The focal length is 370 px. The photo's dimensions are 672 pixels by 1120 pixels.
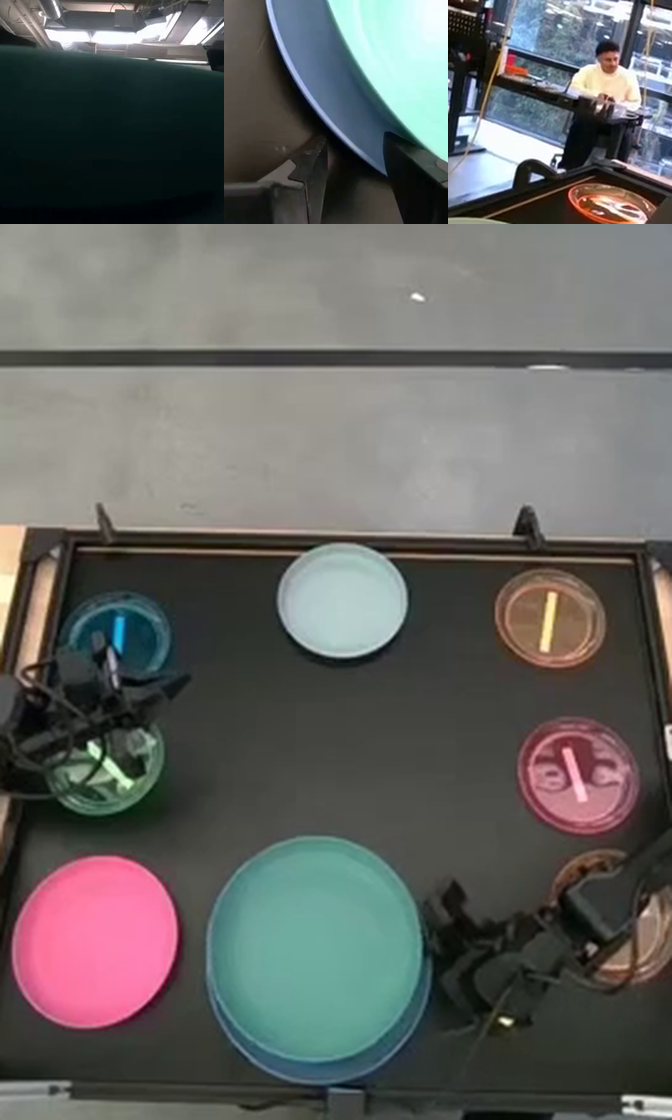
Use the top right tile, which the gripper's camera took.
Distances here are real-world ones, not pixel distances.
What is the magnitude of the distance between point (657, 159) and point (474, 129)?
176.8 cm

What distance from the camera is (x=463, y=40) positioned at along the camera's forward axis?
273.0 centimetres

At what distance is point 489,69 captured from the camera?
9.090 feet

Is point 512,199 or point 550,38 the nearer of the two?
point 512,199

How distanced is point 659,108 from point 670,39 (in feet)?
2.03

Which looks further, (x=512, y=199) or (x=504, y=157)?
(x=504, y=157)

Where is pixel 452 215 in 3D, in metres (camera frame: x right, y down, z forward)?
(-0.137, 0.135, 0.512)

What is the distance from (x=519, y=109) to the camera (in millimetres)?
3876

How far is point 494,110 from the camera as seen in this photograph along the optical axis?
401.6 cm

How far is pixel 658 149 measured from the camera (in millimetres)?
3334

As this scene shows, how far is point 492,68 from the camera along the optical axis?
277.4 cm

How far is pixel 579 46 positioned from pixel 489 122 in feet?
4.17

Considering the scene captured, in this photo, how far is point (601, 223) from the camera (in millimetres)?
587

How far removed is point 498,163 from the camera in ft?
11.25

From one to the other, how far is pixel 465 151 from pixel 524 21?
1389 millimetres

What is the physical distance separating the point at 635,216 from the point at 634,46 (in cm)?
295.0

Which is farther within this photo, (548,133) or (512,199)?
(548,133)

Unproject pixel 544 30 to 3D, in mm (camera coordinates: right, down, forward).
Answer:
(-122, -788, 3829)

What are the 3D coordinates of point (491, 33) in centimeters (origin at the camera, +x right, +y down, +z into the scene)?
(-43.7, -51.3, 269.2)

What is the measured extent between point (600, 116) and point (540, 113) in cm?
139.3

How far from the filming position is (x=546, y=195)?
659mm
